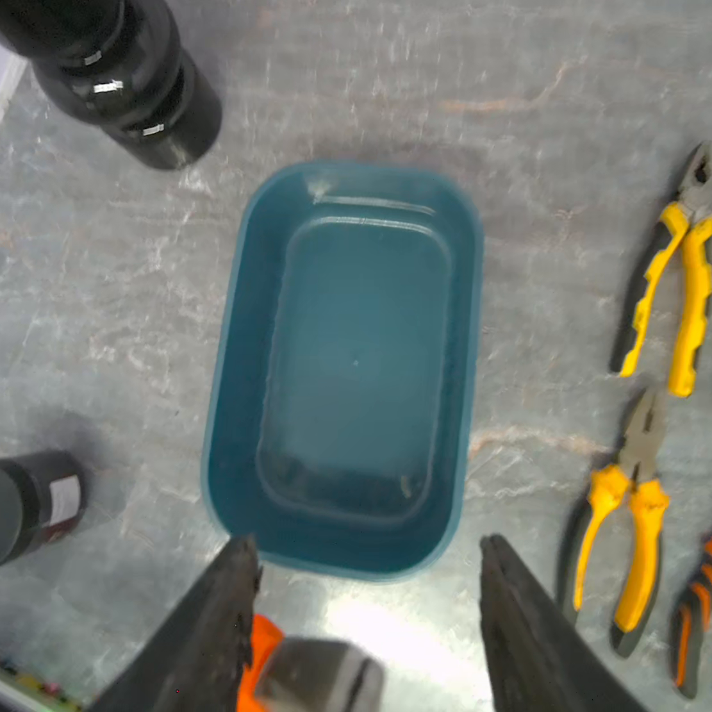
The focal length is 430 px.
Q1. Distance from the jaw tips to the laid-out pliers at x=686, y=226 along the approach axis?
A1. The laid-out pliers at x=686, y=226 is 247 mm ahead.

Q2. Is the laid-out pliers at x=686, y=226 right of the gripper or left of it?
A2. The laid-out pliers at x=686, y=226? right.

